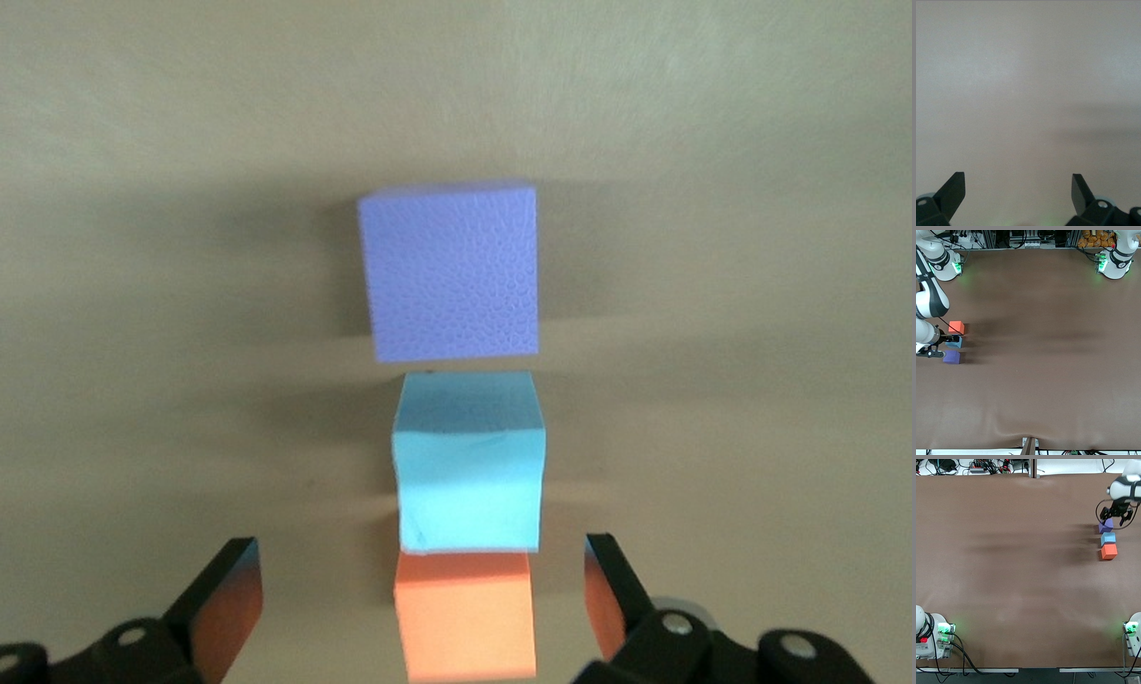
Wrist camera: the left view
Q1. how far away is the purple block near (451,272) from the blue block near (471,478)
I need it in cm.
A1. About 8.4 centimeters, straight-line.

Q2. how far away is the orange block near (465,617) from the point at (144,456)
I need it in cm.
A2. About 18.4 centimeters, straight-line.

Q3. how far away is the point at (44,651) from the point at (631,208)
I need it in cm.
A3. About 23.5 centimeters, straight-line.

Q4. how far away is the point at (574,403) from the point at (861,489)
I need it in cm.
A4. About 16.5 centimeters, straight-line.

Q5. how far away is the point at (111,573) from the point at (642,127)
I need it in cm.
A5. About 36.7 centimeters, straight-line.

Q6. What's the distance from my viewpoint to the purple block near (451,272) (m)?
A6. The depth is 0.187 meters.

